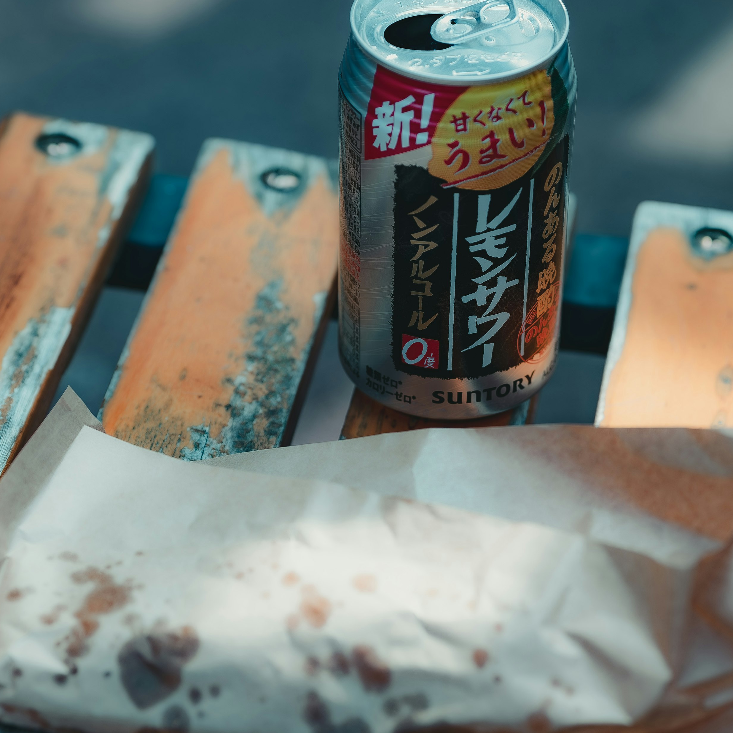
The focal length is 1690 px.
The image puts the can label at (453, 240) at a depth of 45 centimeters.
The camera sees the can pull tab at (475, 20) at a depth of 46 centimeters.
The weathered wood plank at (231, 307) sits 54 centimeters from the camera.
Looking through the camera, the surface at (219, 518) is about 44 centimeters away.
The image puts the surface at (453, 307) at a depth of 47 centimeters.
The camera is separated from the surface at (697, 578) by 41 centimeters.
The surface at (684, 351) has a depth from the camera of 53 centimeters.
